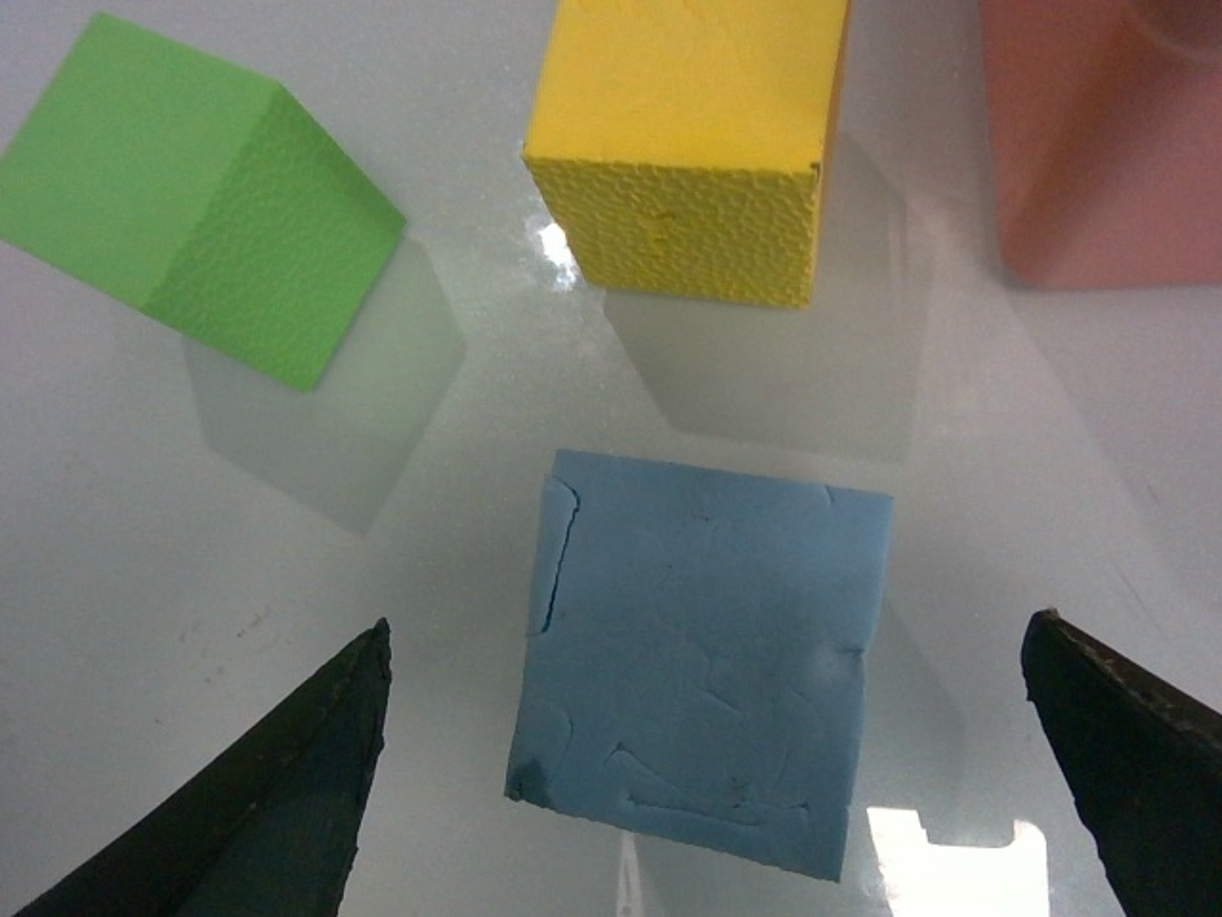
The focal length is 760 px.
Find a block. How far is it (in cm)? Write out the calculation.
Pixel: (707, 600)
Edge pixels: (671, 837), (722, 472)
Span in the image = sqrt((722 - 671)**2 + (837 - 472)**2) = 369 px
Physical span ~ 5.8 cm
Distance = focal length * physical span / span in the image = 760 * 5.8 / 369 = 11.9 cm
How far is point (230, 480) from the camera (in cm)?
23.4
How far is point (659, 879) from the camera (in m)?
0.185
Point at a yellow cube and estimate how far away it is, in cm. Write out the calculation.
Pixel: (680, 132)
Edge pixels: (531, 120), (825, 154)
Span in the image = sqrt((825 - 531)**2 + (154 - 120)**2) = 296 px
Physical span ~ 6.1 cm
Distance = focal length * physical span / span in the image = 760 * 6.1 / 296 = 15.7 cm
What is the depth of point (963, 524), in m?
0.187
